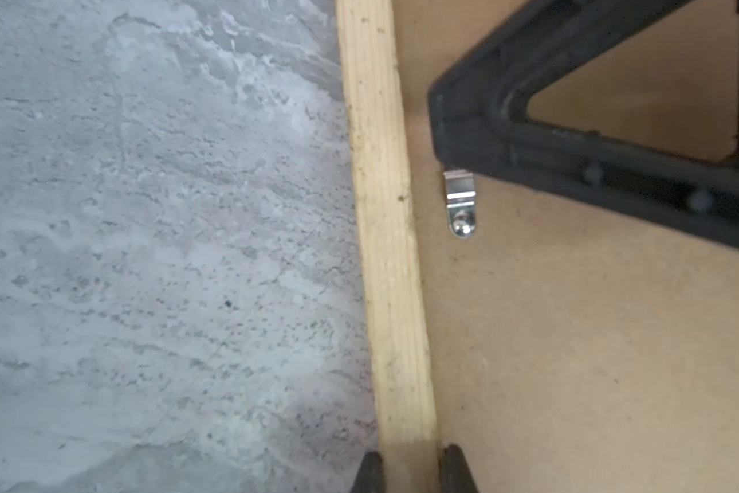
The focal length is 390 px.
Approach-axis distance from fingertips to the small metal clip, please. [centimetres] Answer: For the fingertips to be even with the small metal clip, the arm must advance 3.9 centimeters.
Checking alignment with the plain brown backing board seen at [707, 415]: does the arm go left or right? Answer: With the gripper as reference, the plain brown backing board sits to the right.
how far left-right is the small metal clip relative to the hand
[centimetres] Answer: For the fingers to line up with the small metal clip, the hand should shift 1.4 centimeters to the right.
How far should the fingers shift up or down, in the wrist frame, to be in line with the plain brown backing board, in centimetres? Answer: According to the wrist camera, the plain brown backing board sits relative to the claw's center line at 0.2 centimeters up.
